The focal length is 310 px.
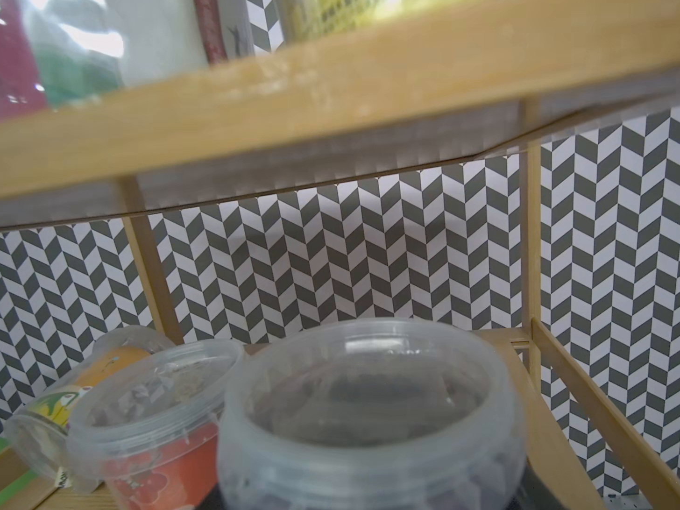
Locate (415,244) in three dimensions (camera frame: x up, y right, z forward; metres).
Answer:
(0.011, 0.095, 0.389)

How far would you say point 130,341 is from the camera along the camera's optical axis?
20.5cm

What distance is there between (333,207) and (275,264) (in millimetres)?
105

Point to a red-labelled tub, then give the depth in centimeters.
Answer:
(159,438), 11.5 centimeters

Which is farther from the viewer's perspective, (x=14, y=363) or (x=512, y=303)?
(x=14, y=363)

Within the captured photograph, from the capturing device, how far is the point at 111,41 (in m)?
0.071

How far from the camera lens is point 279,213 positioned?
0.399 m

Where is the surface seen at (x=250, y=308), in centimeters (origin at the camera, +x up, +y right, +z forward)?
(-7.0, -12.2, 43.4)

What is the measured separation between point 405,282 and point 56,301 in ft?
1.557

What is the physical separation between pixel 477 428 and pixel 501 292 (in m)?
0.380

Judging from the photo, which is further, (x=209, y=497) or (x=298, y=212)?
(x=298, y=212)

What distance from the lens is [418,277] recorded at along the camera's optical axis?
399 mm

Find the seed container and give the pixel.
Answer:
(368, 424)

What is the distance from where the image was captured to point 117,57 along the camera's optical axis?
0.071m

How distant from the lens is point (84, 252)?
16.33 inches

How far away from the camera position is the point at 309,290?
41.8 centimetres

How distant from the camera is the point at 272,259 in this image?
1.358 ft

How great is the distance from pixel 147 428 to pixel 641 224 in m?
0.502

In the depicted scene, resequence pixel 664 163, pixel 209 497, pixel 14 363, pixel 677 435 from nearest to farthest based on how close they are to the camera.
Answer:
pixel 209 497, pixel 664 163, pixel 677 435, pixel 14 363
